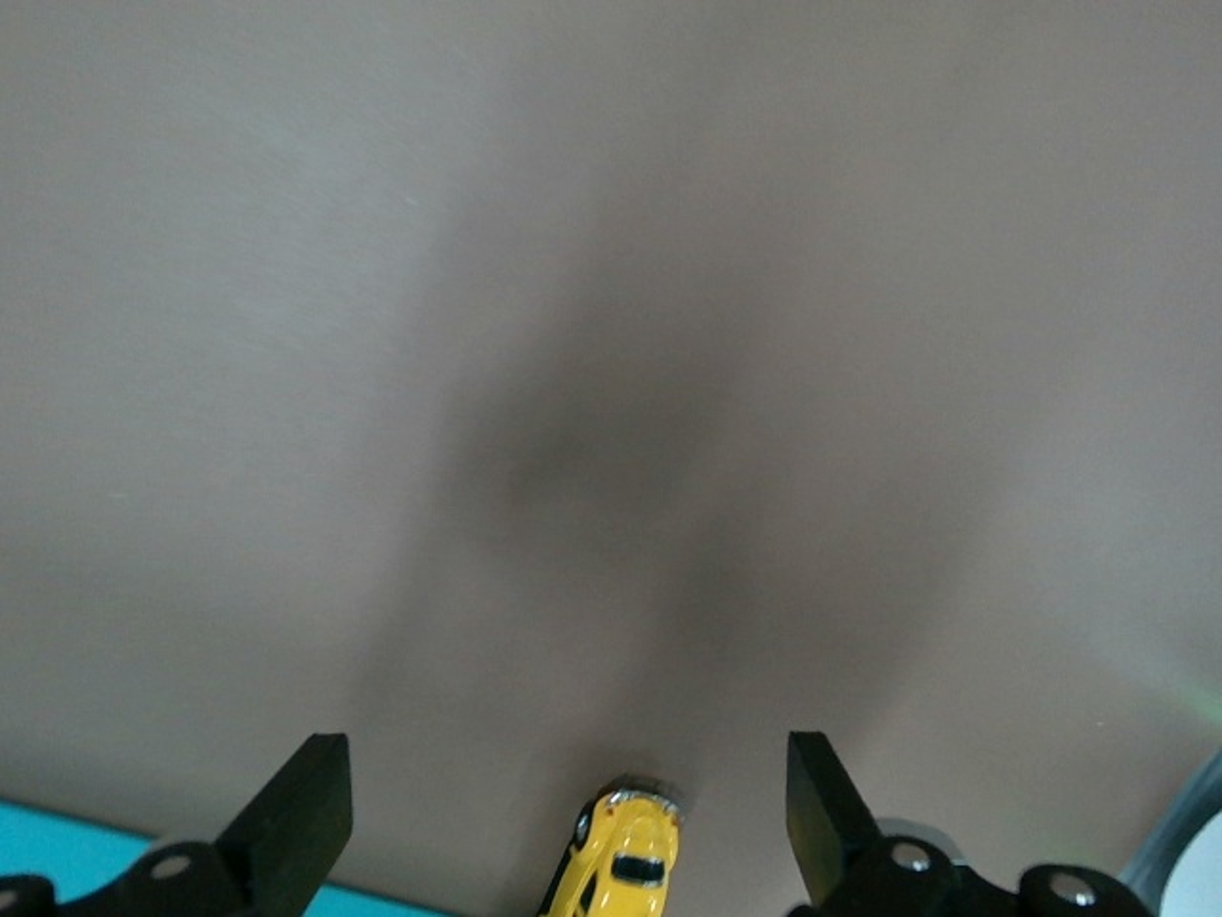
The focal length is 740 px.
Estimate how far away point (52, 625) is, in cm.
27.2
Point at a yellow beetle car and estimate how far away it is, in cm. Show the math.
Position in the image: (621, 864)
Opposite edges: (571, 841), (671, 866)
Size in the image = sqrt((671 - 571)^2 + (866 - 841)^2) = 103 px
Physical size: about 4.7 cm
Depth = focal length * physical size / size in the image = 740 * 4.7 / 103 = 33.8 cm
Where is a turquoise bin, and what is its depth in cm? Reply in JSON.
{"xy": [58, 847], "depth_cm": 27.9}
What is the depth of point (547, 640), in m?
0.318
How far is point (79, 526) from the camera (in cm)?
26.5
